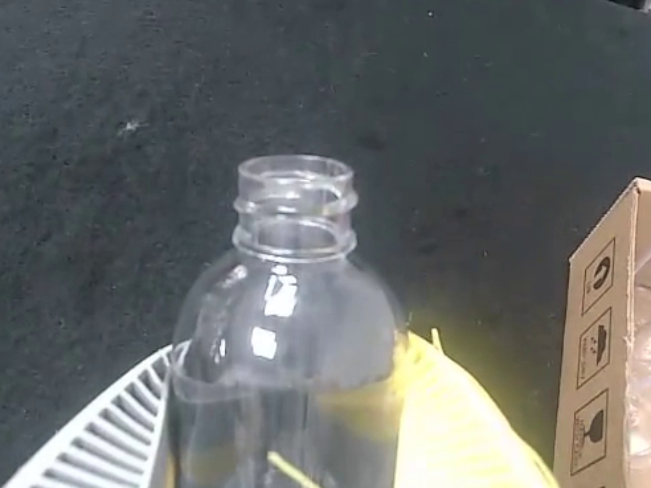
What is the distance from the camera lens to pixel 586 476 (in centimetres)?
19.2

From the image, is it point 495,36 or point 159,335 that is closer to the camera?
point 159,335

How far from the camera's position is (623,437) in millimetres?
180

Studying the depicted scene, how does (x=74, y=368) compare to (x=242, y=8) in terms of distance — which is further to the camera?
(x=242, y=8)

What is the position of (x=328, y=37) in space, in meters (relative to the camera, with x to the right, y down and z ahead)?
(0.002, -0.117, 0.343)

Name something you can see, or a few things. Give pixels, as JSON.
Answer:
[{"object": "clear uncapped bottle", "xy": [289, 381]}]

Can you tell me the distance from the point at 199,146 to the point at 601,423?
0.20 m

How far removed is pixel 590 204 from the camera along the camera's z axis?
301mm

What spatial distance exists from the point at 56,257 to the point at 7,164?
0.06 metres

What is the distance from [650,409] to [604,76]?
20.1 centimetres

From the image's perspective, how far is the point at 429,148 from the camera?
11.99 inches

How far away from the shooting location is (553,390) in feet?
0.78

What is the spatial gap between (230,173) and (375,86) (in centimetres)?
10.0

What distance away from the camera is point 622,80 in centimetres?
35.9

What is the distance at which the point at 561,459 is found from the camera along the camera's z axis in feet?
0.70

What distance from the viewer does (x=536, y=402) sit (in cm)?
23.4

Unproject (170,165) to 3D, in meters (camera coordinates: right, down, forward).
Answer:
(-0.072, -0.036, 0.274)
